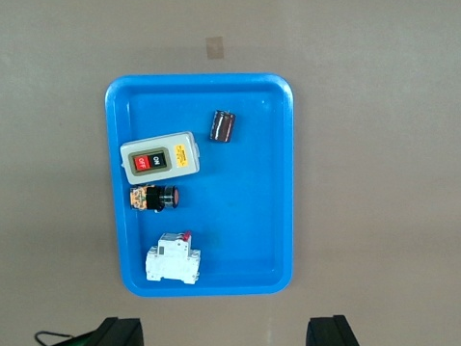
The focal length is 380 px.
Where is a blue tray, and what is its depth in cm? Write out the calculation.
Pixel: (236, 203)
Edge pixels: (199, 74), (203, 295)
Size in the image = sqrt((203 - 199)^2 + (295 - 74)^2) = 221 px
Real size: about 33.0 cm
Depth = focal length * real size / size in the image = 380 * 33.0 / 221 = 56.7 cm
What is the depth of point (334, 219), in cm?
59.4
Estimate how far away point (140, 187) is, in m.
0.547
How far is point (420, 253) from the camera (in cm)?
61.2
